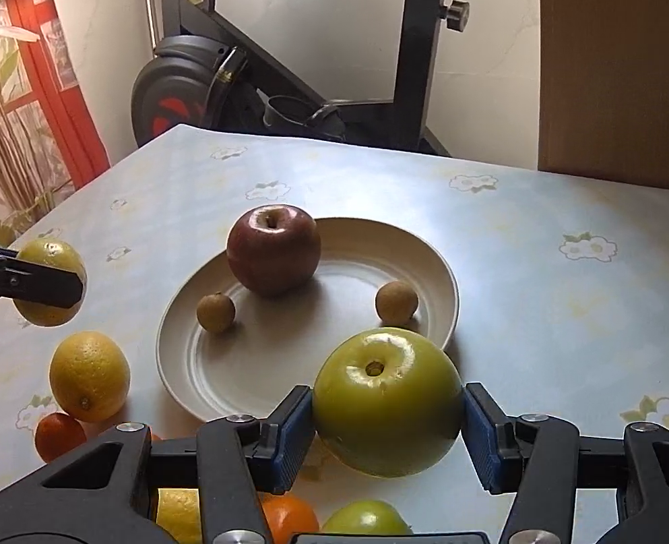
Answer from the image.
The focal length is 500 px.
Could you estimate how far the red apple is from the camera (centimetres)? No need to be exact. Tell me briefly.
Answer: 33 cm.
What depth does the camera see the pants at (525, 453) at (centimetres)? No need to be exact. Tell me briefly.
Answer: This photo doesn't show any pants.
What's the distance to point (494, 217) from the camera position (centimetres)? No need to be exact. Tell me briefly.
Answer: Around 40 cm.
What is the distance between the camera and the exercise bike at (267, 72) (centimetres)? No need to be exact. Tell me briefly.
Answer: That's 98 cm.
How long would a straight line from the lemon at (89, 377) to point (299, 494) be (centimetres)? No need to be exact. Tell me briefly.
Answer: My estimate is 14 cm.
